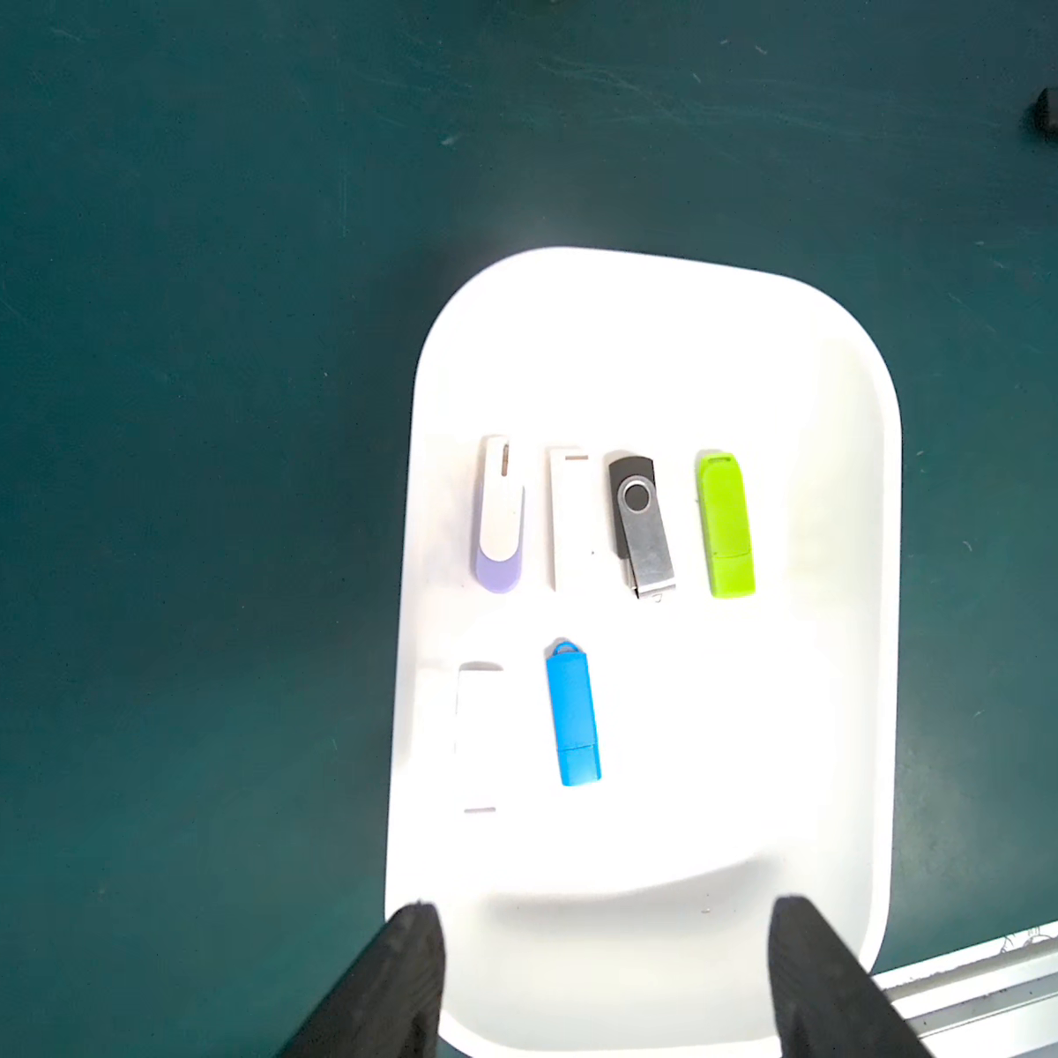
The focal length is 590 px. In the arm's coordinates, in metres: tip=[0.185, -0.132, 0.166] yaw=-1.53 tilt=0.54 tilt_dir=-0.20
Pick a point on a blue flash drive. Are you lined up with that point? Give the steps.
Blue flash drive: at (569, 666)
Where the gripper would land: (559, 706)
Gap right in the picture ~ 0.005 m
Gap up in the picture ~ 0.015 m
Picture right, in the arm's axes = (cos(yaw), sin(yaw)) = (cos(-1.53), sin(-1.53)) = (0.041, -0.999)
Picture up, in the arm's axes = (-sin(yaw), cos(yaw)) = (0.999, 0.041)
Move = gap right * picture right + gap up * picture up = 0.005 * (0.041, -0.999) + 0.015 * (0.999, 0.041) = (0.015, -0.004) m
New position = tip + move = (0.185, -0.132) + (0.015, -0.004) = (0.200, -0.136) m
Length of the move = sqrt(0.015**2 + (-0.004)**2) = 0.016 m
Lined up (within 0.02 m)? 0.016 < 0.02, so yes
